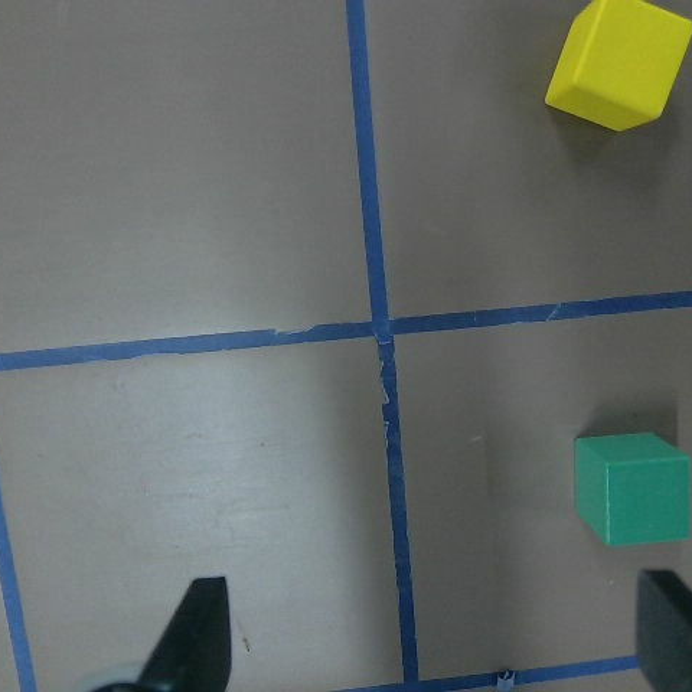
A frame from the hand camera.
How wide is the green block at (630, 489), so I know how far to open the claw? A rough figure will do.
approx. 3in
Measure the straight-line distance from the yellow block at (622, 62) to the green block at (630, 489). A rough figure will do.
approx. 9in
the depth at the green block at (630, 489)? A rough figure will do.
approx. 14in
